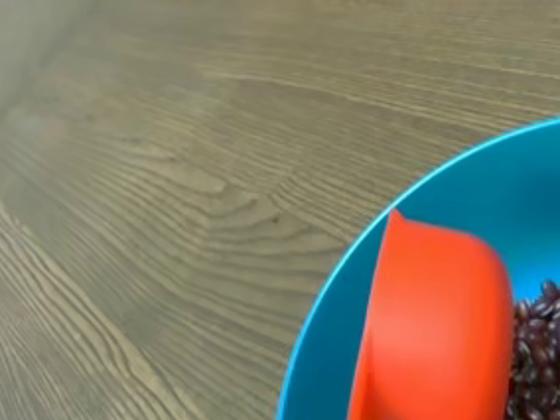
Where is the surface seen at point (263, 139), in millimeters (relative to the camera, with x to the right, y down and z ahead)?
(-10, -50, 466)

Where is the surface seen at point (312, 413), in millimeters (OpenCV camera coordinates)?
(11, 63, 196)

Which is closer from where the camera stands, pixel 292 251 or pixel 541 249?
pixel 541 249

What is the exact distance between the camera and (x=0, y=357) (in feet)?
1.70

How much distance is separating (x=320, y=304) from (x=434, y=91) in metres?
0.22

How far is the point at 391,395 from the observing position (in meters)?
0.11

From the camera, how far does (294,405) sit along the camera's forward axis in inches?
7.61

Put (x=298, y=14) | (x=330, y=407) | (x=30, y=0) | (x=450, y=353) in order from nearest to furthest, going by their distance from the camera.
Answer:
(x=450, y=353)
(x=330, y=407)
(x=298, y=14)
(x=30, y=0)

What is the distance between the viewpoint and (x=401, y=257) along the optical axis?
12.3cm

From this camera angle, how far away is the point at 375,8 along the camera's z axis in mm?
472

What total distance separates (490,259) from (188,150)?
41.0cm

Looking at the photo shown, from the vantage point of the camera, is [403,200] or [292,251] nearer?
[403,200]

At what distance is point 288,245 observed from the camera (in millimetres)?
388

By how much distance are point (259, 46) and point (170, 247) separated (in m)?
0.19

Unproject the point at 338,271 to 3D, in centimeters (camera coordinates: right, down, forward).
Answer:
(1.9, 2.0, 20.7)

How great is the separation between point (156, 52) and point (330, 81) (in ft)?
0.86

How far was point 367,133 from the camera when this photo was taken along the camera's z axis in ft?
1.32

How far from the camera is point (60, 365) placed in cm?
46.3

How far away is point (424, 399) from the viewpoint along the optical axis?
11.0 centimetres

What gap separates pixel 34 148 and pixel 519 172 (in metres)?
0.60

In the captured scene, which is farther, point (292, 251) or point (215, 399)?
point (292, 251)

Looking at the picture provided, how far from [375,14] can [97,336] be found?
0.30 metres

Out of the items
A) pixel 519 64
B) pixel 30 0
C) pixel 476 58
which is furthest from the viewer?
pixel 30 0
